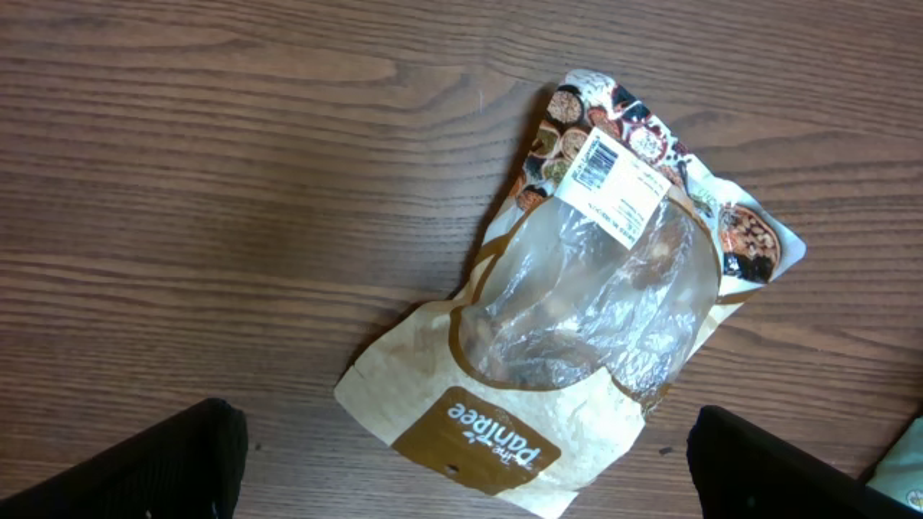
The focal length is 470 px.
Input: how do i move the hand so it points straight at the white label at (613, 188), left/right and up/down
Round it.
Output: right by 0.07 m and up by 0.01 m
Input: What's the approach-axis offset to the white label at (613, 188) from the fingertips? Round it.
Output: 0.14 m
Input: From the tips of the fingers, how far forward along the approach axis is the barcode at (597, 165)? Round it.
Output: 0.14 m
Input: How far apart are the fingertips and the bag at (508, 388)? Round it.
Output: 0.13 m
